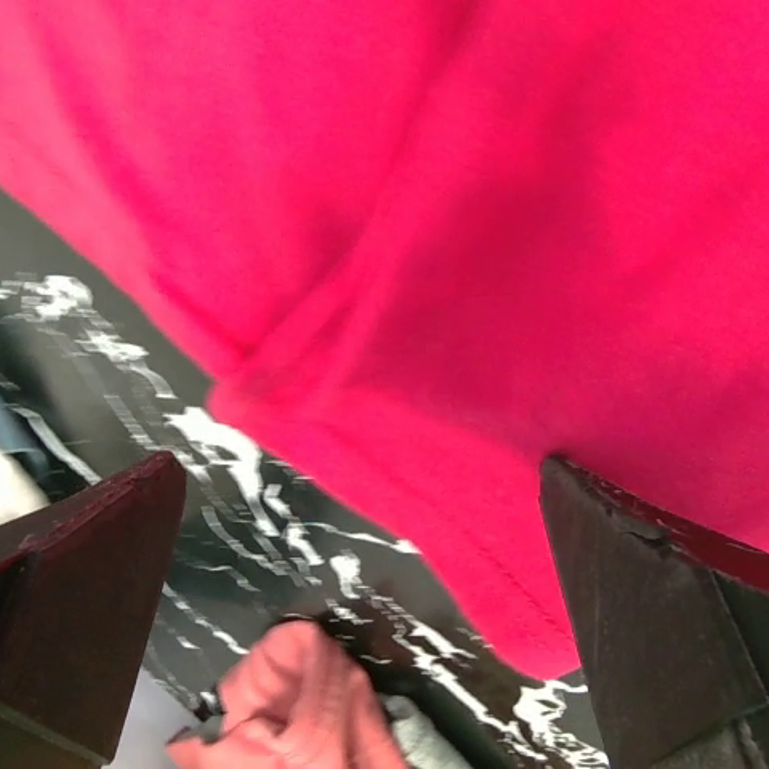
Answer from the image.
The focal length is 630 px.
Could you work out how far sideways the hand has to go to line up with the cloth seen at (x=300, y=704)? 2.3 cm to the left
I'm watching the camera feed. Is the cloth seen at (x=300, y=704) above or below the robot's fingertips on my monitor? below
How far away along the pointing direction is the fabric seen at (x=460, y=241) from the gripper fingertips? around 2.3 cm
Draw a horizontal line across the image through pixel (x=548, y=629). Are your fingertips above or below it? above
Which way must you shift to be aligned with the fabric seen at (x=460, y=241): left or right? right
